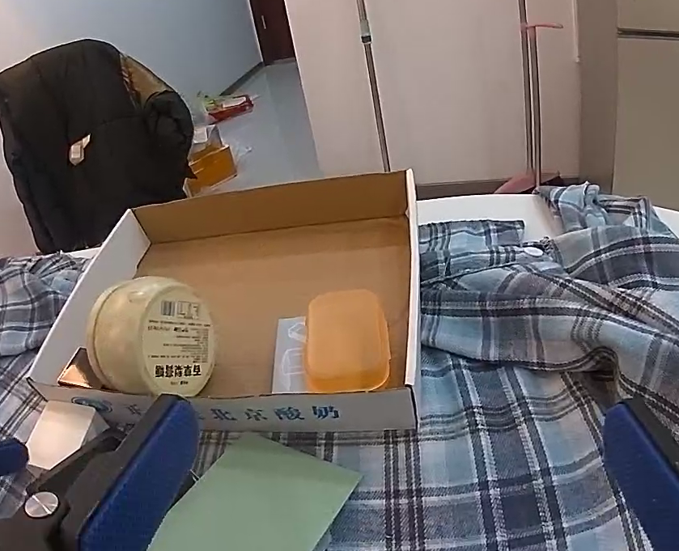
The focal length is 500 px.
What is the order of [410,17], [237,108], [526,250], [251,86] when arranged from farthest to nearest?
[251,86] > [237,108] > [410,17] > [526,250]

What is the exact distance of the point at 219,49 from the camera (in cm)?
342.4

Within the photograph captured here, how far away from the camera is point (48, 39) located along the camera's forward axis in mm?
1842

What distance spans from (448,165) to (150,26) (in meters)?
2.133

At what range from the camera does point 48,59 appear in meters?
1.211

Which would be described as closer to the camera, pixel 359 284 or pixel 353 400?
pixel 353 400

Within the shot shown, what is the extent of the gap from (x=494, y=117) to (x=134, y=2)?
2227 millimetres

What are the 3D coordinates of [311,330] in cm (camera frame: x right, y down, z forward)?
(-1.4, 2.8, 24.9)

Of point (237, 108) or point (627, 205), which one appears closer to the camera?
point (627, 205)

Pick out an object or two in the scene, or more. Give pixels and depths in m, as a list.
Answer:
- black jacket (92, 139): 1.306 m

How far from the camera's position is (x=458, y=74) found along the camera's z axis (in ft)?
4.829

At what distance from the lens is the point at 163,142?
1.379 m

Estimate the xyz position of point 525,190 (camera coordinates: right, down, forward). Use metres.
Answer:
(0.565, -0.259, 1.429)

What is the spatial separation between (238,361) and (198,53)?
3.408 meters

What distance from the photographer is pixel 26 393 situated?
1.021 ft

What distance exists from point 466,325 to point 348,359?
8.0 centimetres

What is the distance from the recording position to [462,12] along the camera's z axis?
1.344 m

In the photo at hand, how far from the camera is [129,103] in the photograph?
4.333ft
